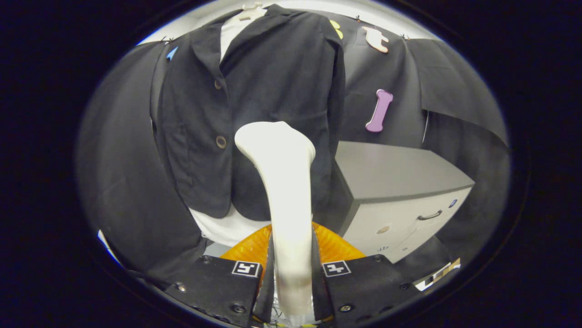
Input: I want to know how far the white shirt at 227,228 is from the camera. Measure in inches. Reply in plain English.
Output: The white shirt at 227,228 appears at a camera distance of 13.0 inches.
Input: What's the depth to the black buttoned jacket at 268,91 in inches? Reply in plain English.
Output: Along the camera's viewing axis, the black buttoned jacket at 268,91 is 8.6 inches out.
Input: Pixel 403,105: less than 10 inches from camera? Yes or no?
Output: No.
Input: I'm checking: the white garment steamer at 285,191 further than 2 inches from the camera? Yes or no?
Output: Yes.
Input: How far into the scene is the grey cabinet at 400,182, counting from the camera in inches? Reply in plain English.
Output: The grey cabinet at 400,182 has a depth from the camera of 9.8 inches.
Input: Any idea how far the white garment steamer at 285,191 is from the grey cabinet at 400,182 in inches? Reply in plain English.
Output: Measured point to point, the white garment steamer at 285,191 and the grey cabinet at 400,182 are 10.4 inches apart.
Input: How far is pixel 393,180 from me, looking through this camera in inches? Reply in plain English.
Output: The distance from the camera to pixel 393,180 is 10.1 inches.
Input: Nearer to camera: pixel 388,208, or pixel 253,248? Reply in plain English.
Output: Looking at pixel 388,208 and pixel 253,248, what sits nearer the lens is pixel 253,248.
